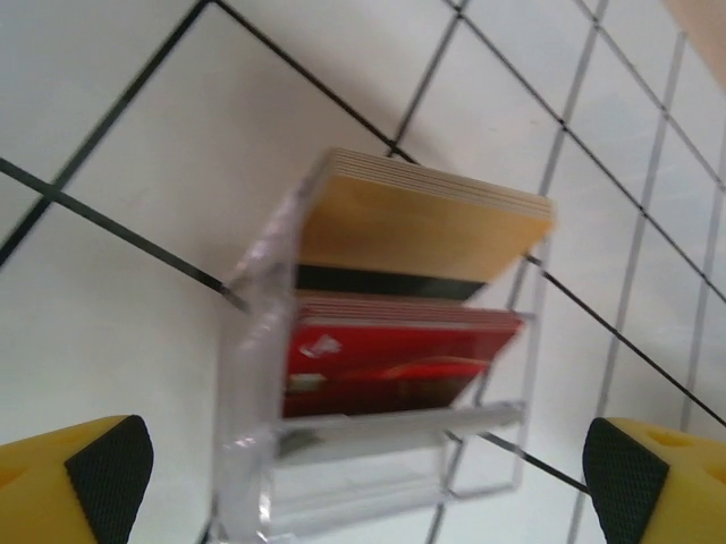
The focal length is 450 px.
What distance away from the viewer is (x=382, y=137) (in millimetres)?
214

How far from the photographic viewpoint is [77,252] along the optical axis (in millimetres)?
145

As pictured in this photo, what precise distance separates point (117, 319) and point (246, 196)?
0.065m

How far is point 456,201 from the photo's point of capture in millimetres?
128

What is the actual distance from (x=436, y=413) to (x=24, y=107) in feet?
0.538

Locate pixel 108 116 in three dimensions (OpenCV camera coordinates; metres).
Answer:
(-0.088, -0.055, 0.154)

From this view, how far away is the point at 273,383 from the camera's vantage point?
12.4cm

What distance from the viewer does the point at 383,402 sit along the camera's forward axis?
162 mm

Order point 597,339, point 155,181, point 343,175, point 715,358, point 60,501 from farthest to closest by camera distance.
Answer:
point 715,358 > point 597,339 > point 155,181 > point 343,175 > point 60,501

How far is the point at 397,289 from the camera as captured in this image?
15.7 centimetres

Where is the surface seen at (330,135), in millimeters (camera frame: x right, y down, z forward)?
(-13, -62, 199)

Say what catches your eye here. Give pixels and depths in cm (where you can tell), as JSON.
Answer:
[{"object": "clear plastic rectangular tray", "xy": [252, 340]}, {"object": "credit cards", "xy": [397, 354], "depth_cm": 14.2}]

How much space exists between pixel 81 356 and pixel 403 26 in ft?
0.683

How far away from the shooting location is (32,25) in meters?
0.146

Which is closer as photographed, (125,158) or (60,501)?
(60,501)

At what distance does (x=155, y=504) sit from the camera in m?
0.149

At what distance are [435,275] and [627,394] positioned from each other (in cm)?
21.9

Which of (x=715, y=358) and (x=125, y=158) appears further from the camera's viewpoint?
(x=715, y=358)
